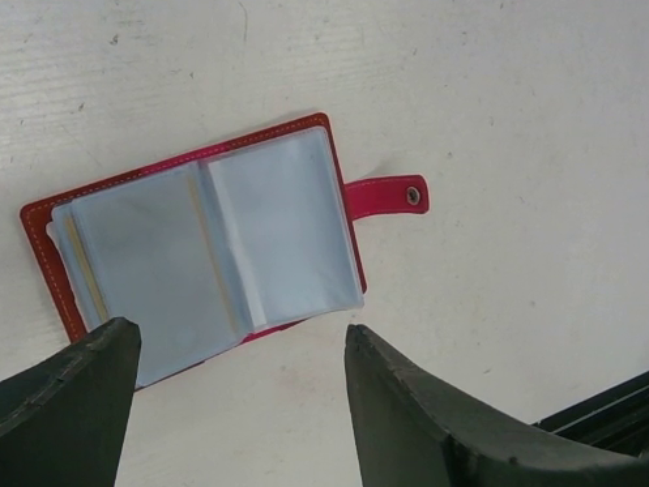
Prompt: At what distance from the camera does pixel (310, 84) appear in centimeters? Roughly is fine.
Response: It's roughly 30 centimetres from the lens.

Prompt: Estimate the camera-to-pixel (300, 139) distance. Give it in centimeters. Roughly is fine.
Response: Roughly 29 centimetres.

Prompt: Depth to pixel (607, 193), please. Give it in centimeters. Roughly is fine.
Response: 43 centimetres, roughly.

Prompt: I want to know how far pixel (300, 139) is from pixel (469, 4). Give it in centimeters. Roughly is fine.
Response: I'd say 14 centimetres.

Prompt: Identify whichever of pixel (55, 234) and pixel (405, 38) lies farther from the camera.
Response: I think pixel (405, 38).

